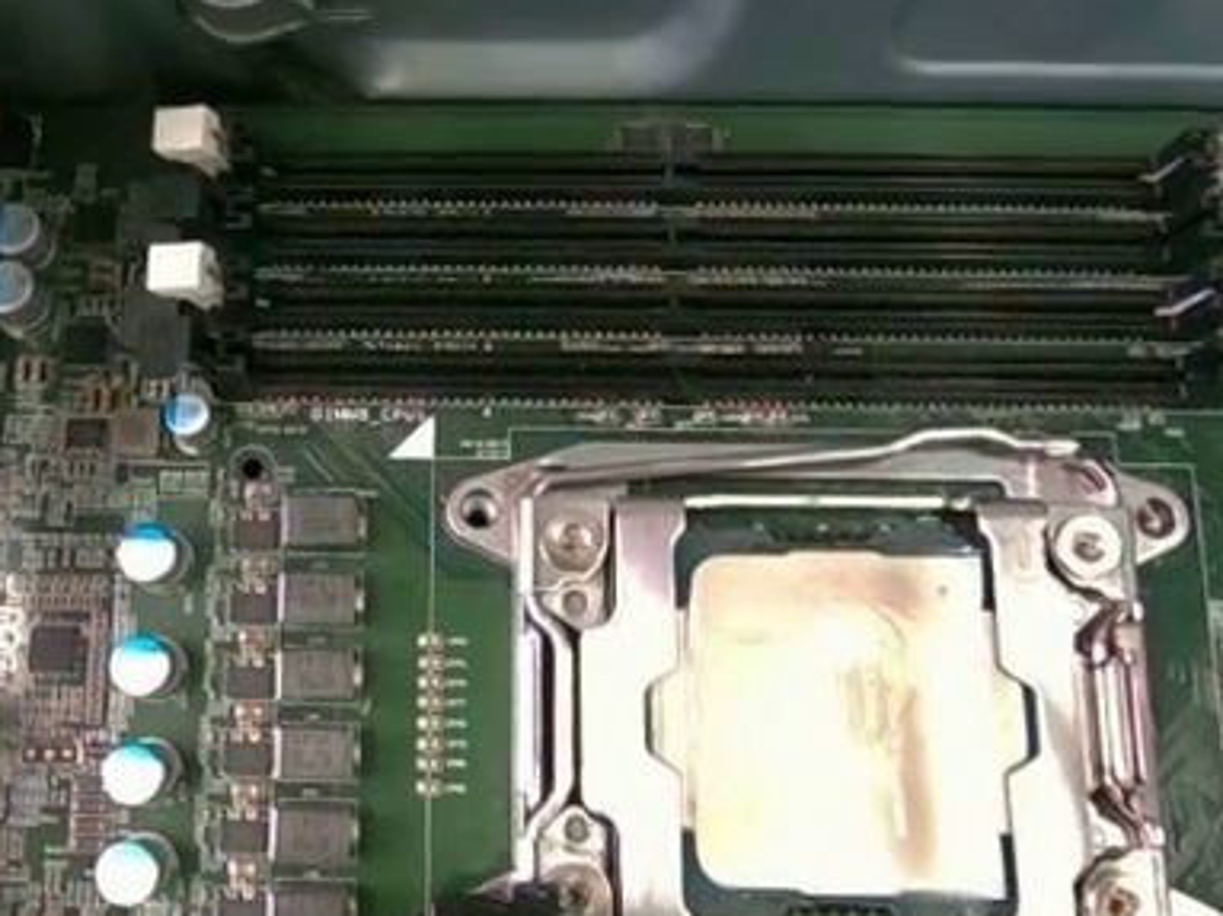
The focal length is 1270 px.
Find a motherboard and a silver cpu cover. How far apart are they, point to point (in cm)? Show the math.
Motherboard: pixel (158, 579), depth ≈ 16.9 cm
Silver cpu cover: pixel (838, 729), depth ≈ 16.2 cm
Gap across the image ≈ 9.1 cm
Depth gap = 16.9 - 16.2 = 0.7 cm
Straight-line distance = √(gap across the image² + depth gap²) = √(9.1² + 0.7²) = 9.1 cm
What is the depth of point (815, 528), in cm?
17.3
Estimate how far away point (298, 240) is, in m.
0.18
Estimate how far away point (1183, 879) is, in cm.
16.5
